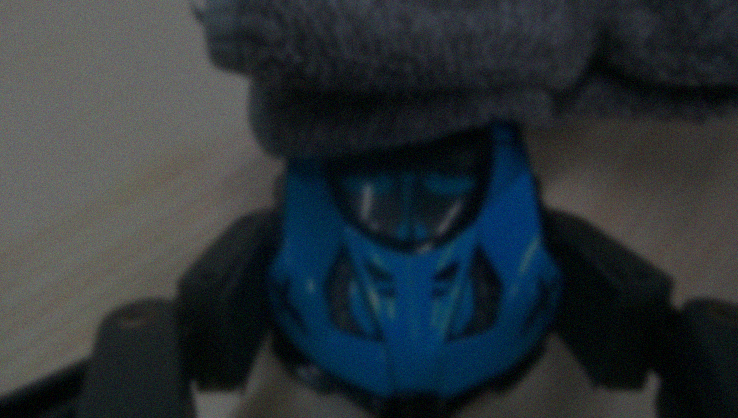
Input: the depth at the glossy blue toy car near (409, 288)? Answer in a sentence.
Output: The camera is 7.3cm from the glossy blue toy car near (409, 288).
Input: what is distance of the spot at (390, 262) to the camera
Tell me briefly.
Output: Depth: 7.5cm.
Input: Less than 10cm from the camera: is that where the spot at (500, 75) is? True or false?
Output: True.
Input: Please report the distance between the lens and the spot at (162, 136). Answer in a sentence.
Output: That's 13.2cm.
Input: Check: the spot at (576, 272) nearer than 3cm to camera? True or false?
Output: False.
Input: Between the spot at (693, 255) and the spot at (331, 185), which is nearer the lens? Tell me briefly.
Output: The spot at (331, 185), I think.
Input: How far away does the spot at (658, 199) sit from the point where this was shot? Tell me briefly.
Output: Approximately 11.9cm.
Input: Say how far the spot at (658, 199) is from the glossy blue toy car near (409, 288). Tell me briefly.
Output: About 9.7cm, straight-line.
